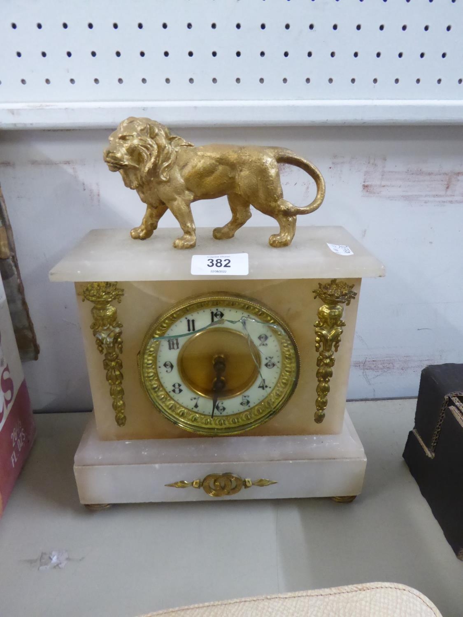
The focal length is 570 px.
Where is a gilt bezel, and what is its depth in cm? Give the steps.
Location: (203, 419)
Edge pixels: (138, 366), (298, 371)
Apparent size = sqrt((298 - 138)**2 + (371 - 366)**2) = 160 px
Real size ~ 14.1 cm
Distance from the camera = focal length * real size / apparent size = 570 * 14.1 / 160 = 50.2 cm
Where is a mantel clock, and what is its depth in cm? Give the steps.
Location: (217, 334)
Edge pixels: (192, 146), (232, 498)
Apparent size = sqrt((232 - 192)**2 + (498 - 146)**2) = 354 px
Real size ~ 30.9 cm
Distance from the camera = focal length * real size / apparent size = 570 * 30.9 / 354 = 49.8 cm
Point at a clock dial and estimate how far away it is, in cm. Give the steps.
Location: (219, 364)
Edge pixels: (140, 365), (298, 363)
Apparent size = sqrt((298 - 140)**2 + (365 - 363)**2) = 158 px
Real size ~ 13.9 cm
Distance from the camera = focal length * real size / apparent size = 570 * 13.9 / 158 = 50.1 cm
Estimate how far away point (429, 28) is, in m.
0.53
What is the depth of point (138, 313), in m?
0.48
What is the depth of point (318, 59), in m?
0.53
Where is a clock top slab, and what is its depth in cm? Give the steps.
Location: (177, 263)
Edge pixels: (52, 270), (373, 255)
Apparent size = sqrt((373 - 52)**2 + (270 - 255)**2) = 321 px
Real size ~ 26.0 cm
Distance from the camera = focal length * real size / apparent size = 570 * 26.0 / 321 = 46.2 cm
